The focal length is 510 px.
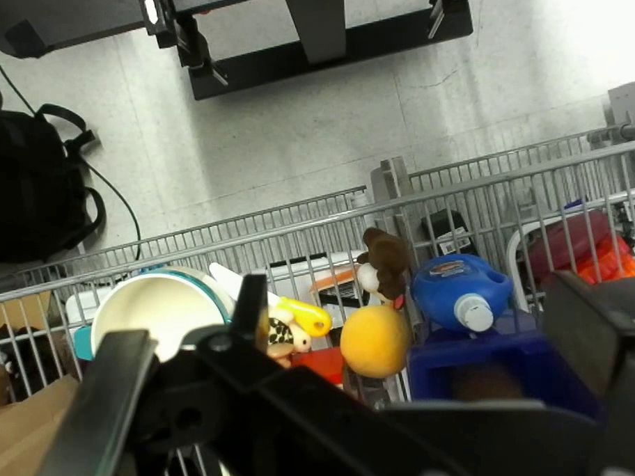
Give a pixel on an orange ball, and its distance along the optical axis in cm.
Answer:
(376, 340), 43.6 cm

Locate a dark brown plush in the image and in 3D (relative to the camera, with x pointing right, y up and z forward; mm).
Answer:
(388, 259), at (63, -19, 451)

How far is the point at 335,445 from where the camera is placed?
78 millimetres

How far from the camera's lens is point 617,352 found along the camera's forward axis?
124mm

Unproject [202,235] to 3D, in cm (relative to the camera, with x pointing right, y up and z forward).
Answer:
(-25.0, 0.5, 110.5)

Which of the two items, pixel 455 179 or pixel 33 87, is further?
pixel 33 87

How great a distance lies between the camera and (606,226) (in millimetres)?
859

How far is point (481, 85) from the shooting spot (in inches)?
45.08

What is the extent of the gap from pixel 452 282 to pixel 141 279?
10.43 inches

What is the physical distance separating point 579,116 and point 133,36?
3.394ft

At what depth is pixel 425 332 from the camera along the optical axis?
43.4 cm

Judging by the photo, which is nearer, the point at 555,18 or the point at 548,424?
the point at 548,424

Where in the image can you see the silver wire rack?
(464, 188)

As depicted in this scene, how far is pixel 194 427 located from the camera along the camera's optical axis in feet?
0.377

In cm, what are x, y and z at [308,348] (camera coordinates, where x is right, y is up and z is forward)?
(-0.9, -10.6, 48.6)

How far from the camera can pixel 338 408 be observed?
0.087 m

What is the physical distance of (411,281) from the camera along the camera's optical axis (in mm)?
462

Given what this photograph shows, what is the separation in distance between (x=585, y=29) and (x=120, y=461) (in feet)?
4.270

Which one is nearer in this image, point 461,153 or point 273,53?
point 273,53

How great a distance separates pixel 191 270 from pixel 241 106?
0.794 metres
